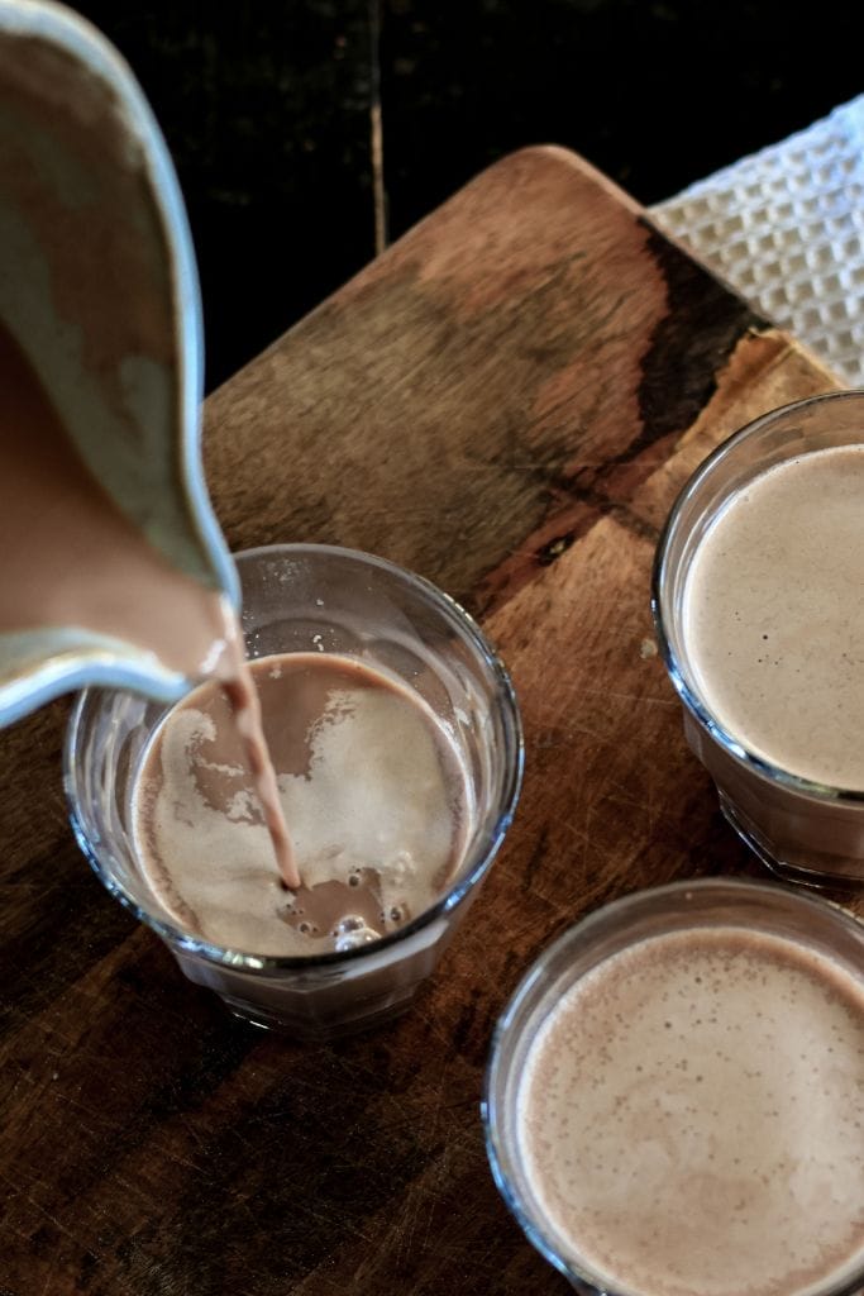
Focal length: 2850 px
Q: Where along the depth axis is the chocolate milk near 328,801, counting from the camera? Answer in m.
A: 0.563 m
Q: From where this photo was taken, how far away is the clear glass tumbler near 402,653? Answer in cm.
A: 57.7 cm
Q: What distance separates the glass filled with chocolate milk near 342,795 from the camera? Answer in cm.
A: 56.3 cm
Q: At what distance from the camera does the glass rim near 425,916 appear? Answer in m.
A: 0.517 m
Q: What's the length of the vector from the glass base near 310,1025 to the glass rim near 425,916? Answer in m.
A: 0.047 m
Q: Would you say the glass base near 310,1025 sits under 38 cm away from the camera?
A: no
